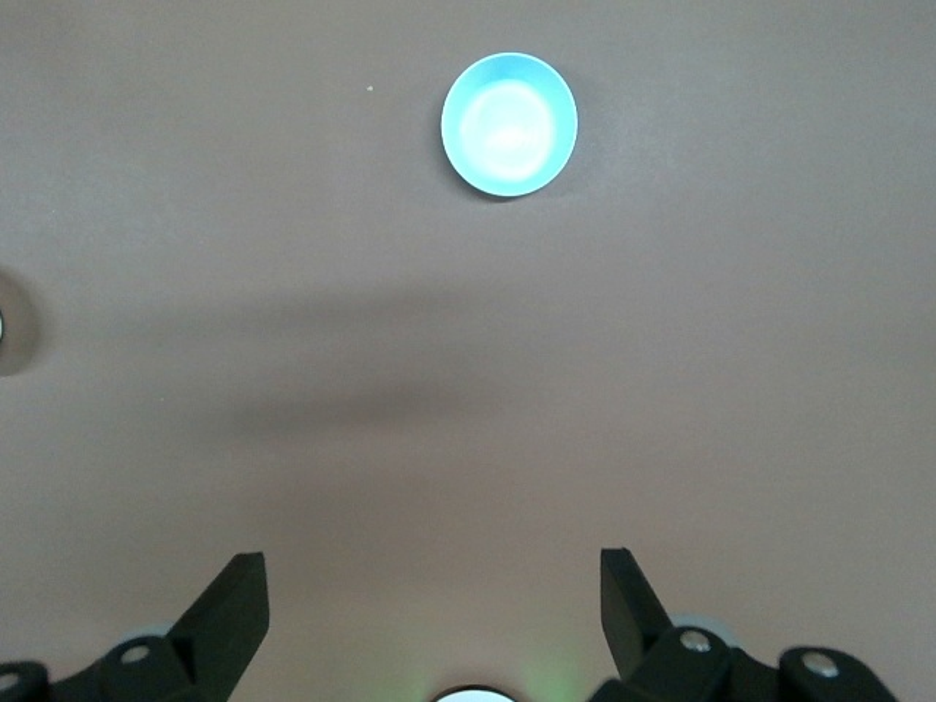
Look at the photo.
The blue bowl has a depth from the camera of 54 centimetres.
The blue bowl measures 12 centimetres across.
